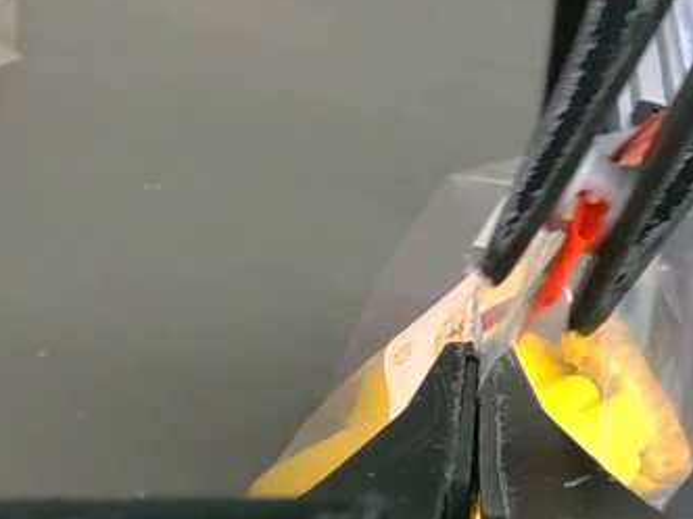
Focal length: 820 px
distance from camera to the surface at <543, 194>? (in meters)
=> 0.115 meters.
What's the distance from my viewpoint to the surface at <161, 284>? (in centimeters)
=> 41.5 centimeters.
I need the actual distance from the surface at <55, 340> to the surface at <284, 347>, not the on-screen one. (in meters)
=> 0.102 meters.
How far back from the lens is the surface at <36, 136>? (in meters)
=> 0.457 meters.
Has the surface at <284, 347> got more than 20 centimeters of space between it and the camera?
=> Yes.
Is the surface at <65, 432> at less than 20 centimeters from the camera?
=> No.
